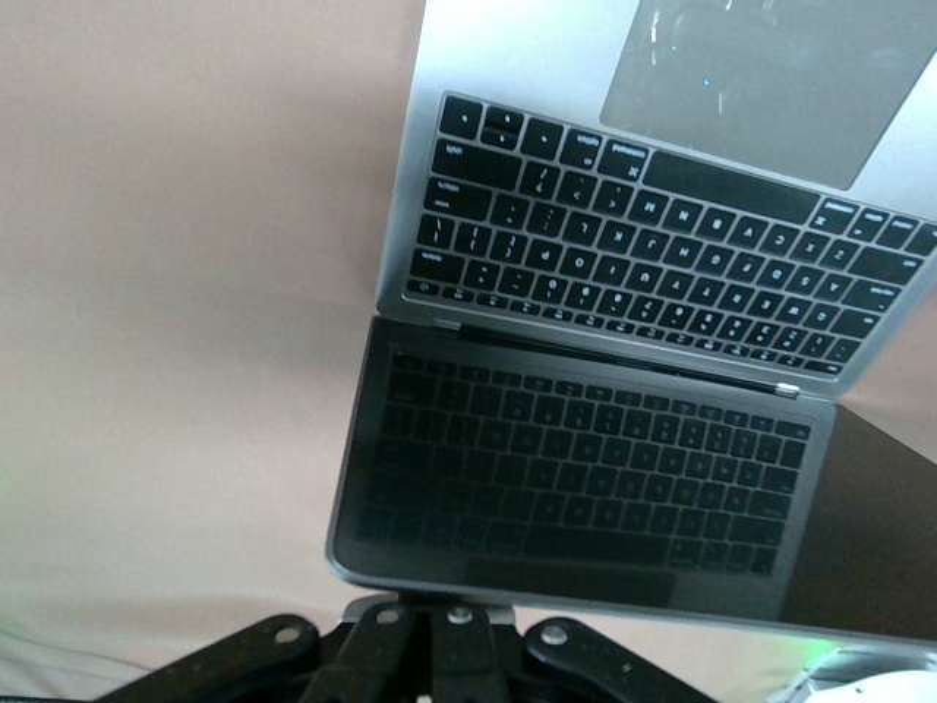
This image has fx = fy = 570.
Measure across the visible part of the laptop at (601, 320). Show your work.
Physical span: about 30.6 cm
Opposite edges: (374, 320), (904, 320)
Apparent span = 904 - 374 = 530 px
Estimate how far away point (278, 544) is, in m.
0.422
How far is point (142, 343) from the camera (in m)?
0.316
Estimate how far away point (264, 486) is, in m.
0.386
